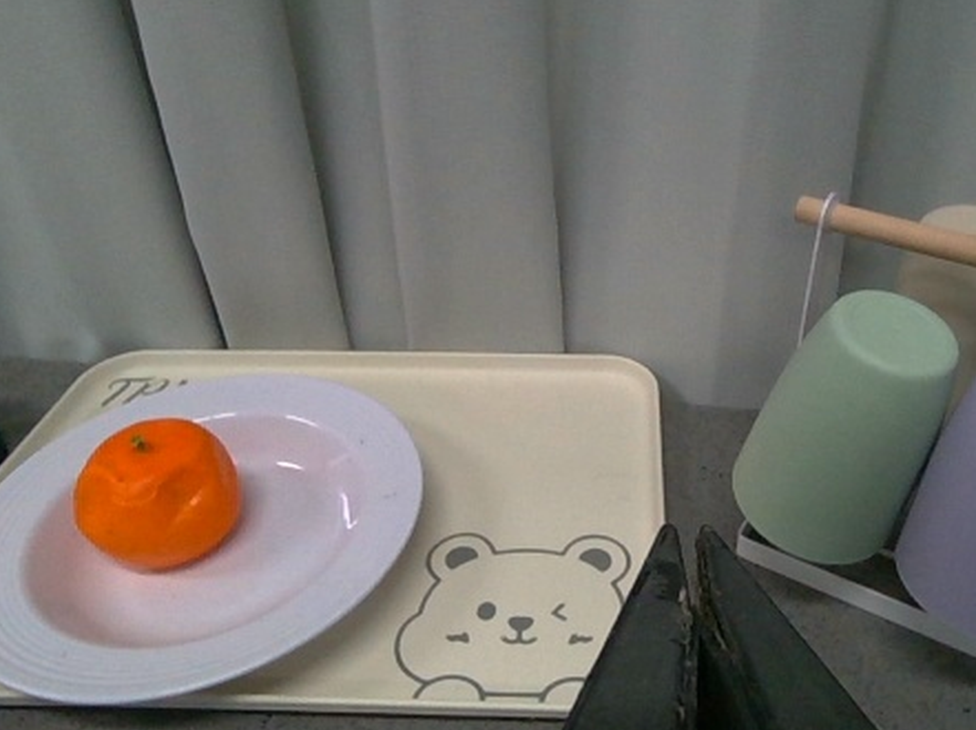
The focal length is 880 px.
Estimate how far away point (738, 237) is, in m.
0.506
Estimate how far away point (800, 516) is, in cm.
37.9
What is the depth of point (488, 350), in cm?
59.5
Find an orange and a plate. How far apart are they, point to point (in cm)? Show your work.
Orange: at (156, 489), depth ≈ 42.0 cm
Plate: at (52, 618), depth ≈ 39.5 cm
Difference in the image plane ≈ 6.5 cm
Depth difference = 42.0 − 39.5 = 2.5 cm
Total distance = √(difference in the image plane² + depth difference²) = √(6.5² + 2.5²) = 7.0 cm
